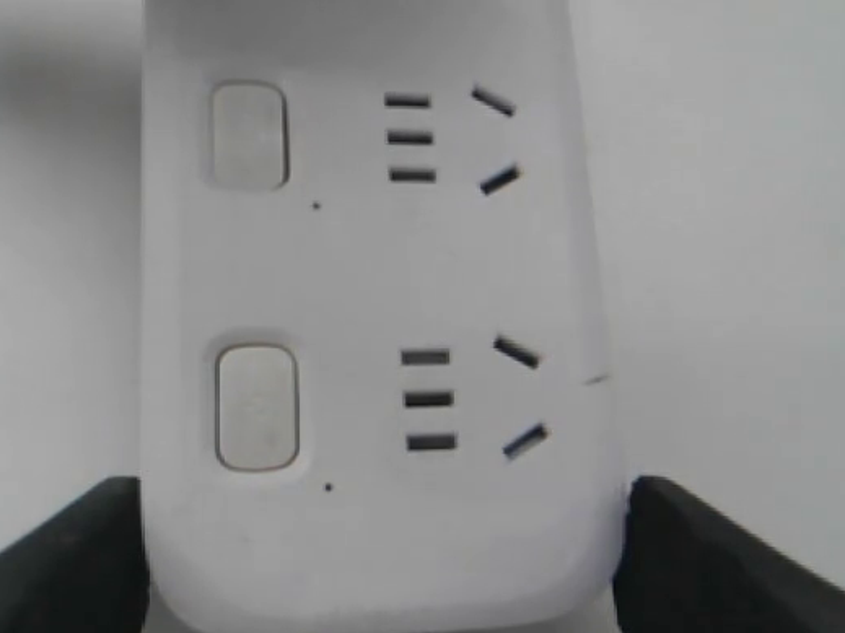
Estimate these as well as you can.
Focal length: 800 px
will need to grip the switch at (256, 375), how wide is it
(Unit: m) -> 0.011 meters
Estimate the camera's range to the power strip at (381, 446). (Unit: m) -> 0.111 meters
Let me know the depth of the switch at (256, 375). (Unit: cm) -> 11.2 centimeters
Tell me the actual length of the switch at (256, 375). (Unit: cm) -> 1.7 centimeters
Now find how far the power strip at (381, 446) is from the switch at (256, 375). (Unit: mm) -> 20 millimeters
